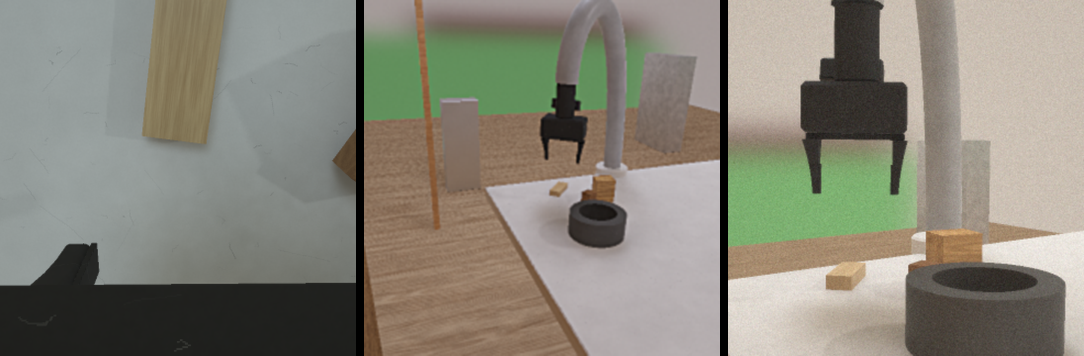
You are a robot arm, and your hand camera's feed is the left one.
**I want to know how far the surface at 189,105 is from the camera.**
19 centimeters

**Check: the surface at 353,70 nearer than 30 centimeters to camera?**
yes

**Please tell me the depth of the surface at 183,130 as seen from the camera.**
19 centimeters

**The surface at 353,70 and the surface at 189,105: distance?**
7 centimeters

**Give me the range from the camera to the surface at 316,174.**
21 centimeters

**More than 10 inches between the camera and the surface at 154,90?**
no

